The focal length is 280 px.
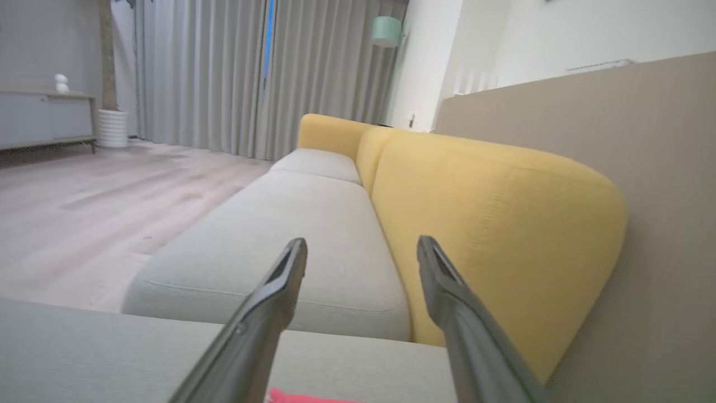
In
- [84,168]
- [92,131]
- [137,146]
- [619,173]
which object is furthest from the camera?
[137,146]

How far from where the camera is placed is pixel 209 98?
323.9 cm

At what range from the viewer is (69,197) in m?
1.479

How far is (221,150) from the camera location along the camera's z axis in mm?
3448

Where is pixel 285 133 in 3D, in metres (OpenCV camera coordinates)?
(-0.905, -1.124, 3.432)

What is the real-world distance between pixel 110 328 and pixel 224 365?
0.410 m

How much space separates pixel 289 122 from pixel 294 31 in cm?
99.2

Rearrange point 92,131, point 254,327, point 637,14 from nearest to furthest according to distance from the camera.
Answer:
point 254,327
point 637,14
point 92,131

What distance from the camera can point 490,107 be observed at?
1.068m

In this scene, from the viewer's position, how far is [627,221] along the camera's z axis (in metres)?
0.502

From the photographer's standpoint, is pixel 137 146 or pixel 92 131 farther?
pixel 137 146

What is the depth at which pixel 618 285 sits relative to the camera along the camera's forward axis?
1.634ft

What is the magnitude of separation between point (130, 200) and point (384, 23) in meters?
2.614

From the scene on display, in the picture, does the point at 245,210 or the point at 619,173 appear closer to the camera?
the point at 619,173

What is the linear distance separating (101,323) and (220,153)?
3.508 metres

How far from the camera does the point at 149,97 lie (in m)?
3.167

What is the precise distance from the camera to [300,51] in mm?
3152

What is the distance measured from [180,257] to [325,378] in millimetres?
401

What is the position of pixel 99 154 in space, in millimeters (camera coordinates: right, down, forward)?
(-2329, -625, 2401)

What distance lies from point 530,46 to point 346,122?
1643 millimetres

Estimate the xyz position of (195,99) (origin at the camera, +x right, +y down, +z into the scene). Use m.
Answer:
(-1.933, -1.477, 3.229)

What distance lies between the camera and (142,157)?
100.22 inches
